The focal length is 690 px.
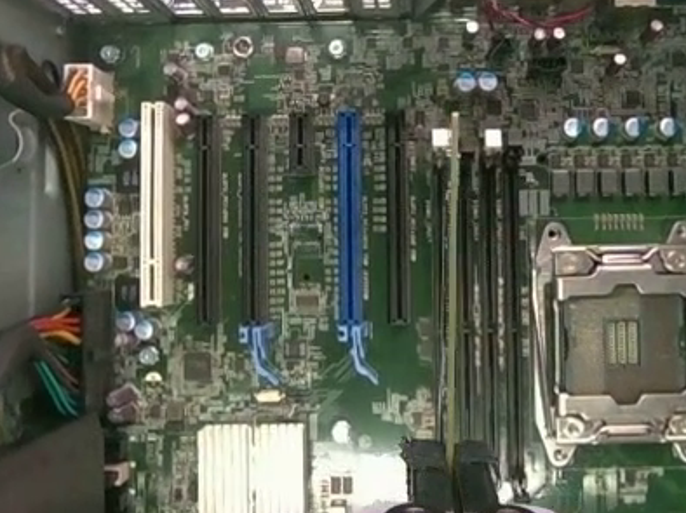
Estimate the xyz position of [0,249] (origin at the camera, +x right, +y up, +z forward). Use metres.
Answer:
(-0.125, 0.003, 0.264)

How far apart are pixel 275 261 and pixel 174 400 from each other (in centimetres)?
7.3

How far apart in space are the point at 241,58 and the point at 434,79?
86 mm

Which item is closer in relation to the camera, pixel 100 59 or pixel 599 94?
pixel 599 94

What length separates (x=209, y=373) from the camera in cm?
30.6

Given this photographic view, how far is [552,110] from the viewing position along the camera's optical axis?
289 mm

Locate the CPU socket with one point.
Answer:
(624, 339)

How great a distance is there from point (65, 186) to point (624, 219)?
0.794 ft

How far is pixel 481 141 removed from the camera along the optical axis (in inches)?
11.36

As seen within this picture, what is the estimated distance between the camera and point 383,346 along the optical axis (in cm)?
29.8

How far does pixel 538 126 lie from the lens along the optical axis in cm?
29.0

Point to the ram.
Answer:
[455, 287]

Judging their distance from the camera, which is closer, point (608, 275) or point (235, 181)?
point (608, 275)

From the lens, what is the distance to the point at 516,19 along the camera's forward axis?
28.8 centimetres

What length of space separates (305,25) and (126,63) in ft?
0.266

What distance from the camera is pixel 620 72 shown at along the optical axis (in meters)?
0.285

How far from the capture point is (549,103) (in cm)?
28.9

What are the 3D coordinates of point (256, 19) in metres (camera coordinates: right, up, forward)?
(-0.038, 0.104, 0.300)
